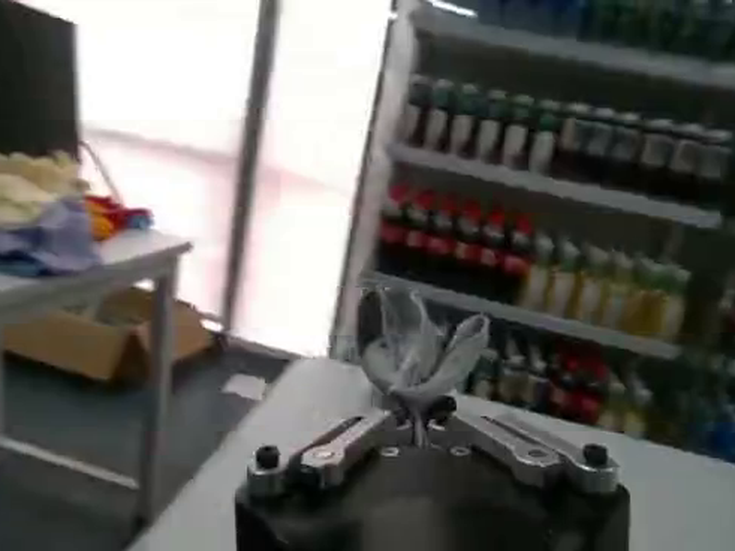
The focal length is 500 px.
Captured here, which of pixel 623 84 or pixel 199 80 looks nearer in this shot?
pixel 623 84

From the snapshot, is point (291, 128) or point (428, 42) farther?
point (291, 128)

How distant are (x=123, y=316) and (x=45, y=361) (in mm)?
371

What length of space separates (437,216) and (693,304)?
0.73 m

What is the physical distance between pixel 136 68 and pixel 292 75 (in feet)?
2.34

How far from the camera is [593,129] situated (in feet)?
4.17

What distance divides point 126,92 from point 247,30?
626 millimetres

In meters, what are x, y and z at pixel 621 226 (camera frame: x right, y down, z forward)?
(0.826, -0.158, 1.568)

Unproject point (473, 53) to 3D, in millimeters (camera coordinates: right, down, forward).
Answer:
(310, -646, 1429)

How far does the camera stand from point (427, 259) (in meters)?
1.43

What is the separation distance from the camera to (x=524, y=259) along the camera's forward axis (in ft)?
4.38

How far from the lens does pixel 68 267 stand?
0.78m

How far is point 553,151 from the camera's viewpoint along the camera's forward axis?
4.340 feet

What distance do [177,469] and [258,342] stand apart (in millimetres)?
812

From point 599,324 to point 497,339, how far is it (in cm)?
30.8

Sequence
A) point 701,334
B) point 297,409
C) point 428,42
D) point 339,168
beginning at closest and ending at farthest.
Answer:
point 297,409, point 701,334, point 428,42, point 339,168

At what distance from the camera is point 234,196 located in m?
2.19

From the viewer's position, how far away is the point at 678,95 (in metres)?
1.39

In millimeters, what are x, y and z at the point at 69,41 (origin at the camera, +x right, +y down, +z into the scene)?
(-621, -489, 1054)

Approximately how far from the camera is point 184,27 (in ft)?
6.85

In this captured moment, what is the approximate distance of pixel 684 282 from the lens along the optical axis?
126.5 centimetres

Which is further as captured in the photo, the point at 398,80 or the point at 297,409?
the point at 398,80

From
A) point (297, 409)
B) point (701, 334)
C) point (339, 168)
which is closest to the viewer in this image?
point (297, 409)
